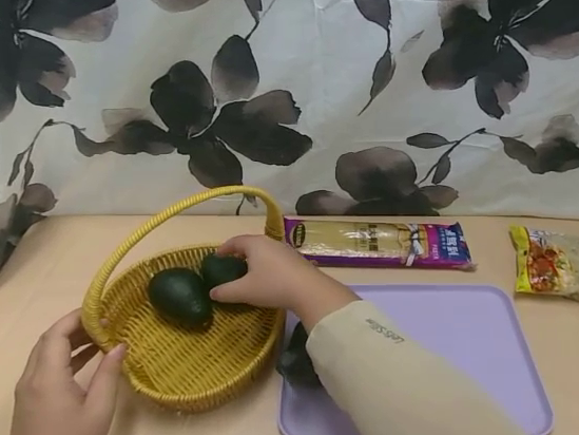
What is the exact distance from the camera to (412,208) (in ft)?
2.644

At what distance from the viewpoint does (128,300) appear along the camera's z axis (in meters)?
0.661

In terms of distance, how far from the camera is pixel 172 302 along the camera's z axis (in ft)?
2.092

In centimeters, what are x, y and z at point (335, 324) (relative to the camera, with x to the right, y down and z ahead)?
(4.1, 10.0, 43.4)

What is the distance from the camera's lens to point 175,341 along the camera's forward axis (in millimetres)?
646

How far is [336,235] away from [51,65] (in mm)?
447

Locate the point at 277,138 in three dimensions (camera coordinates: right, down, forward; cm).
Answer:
(-1.6, -12.2, 68.1)

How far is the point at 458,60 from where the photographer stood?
0.589 metres

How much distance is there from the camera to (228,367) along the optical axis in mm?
618

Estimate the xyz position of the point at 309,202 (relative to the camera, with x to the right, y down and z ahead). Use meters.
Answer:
(0.034, -0.027, 0.801)

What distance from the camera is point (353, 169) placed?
74.3cm

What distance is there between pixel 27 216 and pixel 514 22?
75.5 centimetres

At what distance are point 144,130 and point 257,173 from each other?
0.555 feet

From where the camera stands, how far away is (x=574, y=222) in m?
0.804

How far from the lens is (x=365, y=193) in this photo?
2.576ft

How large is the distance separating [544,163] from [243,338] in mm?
514

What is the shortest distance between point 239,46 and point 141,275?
1.116ft
